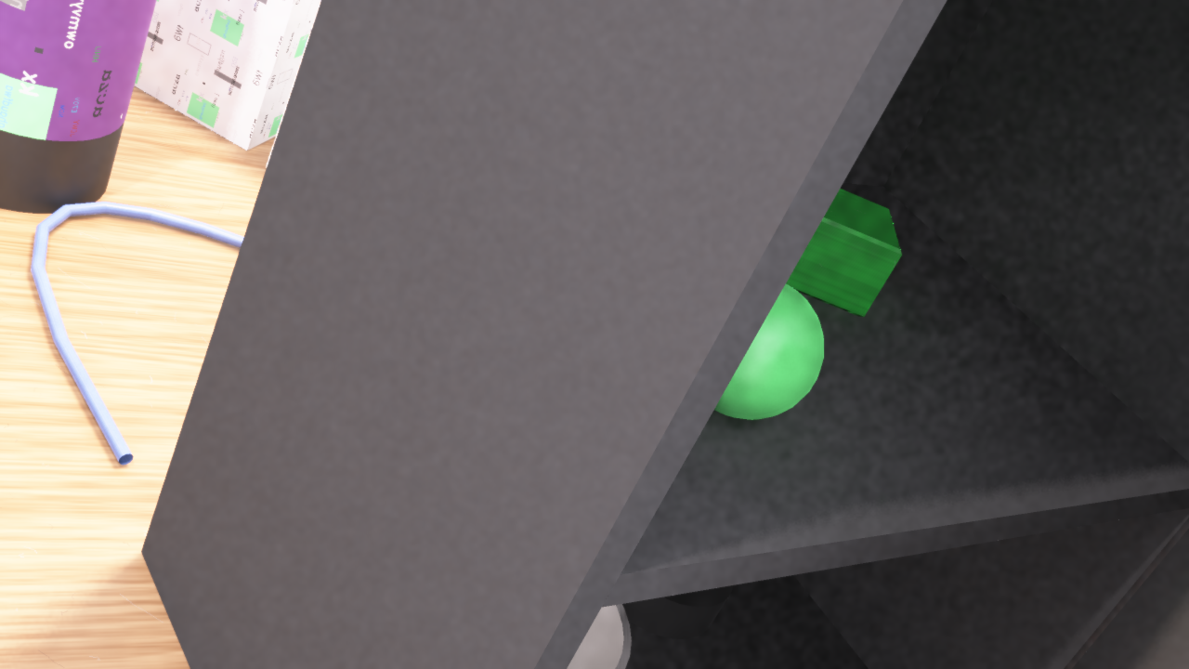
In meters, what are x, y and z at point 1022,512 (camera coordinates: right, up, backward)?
(0.127, -0.053, -0.417)

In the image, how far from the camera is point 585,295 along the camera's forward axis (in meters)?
0.309

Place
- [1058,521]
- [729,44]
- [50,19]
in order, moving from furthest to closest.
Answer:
[50,19]
[1058,521]
[729,44]

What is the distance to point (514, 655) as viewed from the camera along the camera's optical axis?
0.331m

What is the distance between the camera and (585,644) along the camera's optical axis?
521mm

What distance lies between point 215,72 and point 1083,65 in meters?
0.459

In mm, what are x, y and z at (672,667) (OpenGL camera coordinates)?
(31, -132, -558)

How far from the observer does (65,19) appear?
1.968ft

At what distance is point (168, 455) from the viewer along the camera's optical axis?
55.8cm

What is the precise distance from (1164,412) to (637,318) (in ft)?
0.935

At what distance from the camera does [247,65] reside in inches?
29.79

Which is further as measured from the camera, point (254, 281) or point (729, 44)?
point (254, 281)

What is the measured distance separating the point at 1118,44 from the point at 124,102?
1.427 feet

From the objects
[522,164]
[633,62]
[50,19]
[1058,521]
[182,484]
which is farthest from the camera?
[50,19]

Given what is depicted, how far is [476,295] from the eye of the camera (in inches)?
13.44

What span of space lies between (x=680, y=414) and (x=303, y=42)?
544 millimetres

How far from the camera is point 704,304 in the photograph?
0.916 ft

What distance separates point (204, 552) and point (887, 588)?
0.289m

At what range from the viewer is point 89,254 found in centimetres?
64.4

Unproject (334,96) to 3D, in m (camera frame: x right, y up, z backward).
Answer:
(-0.073, 0.067, -0.395)

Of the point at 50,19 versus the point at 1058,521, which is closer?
the point at 1058,521

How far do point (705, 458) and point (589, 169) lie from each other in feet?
0.324

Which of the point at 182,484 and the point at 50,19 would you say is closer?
the point at 182,484
